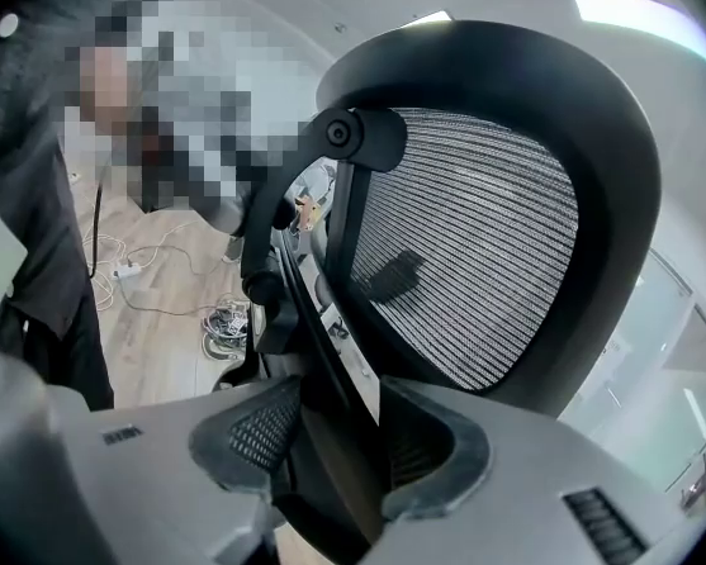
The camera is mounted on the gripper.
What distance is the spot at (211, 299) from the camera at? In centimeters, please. 116.2 centimeters from the camera.
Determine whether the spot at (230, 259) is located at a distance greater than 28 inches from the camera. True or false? True.
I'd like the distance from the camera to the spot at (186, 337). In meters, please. Depth: 0.862 meters.
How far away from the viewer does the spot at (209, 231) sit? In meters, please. Close to 1.688 meters.
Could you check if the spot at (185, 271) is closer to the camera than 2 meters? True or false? True.
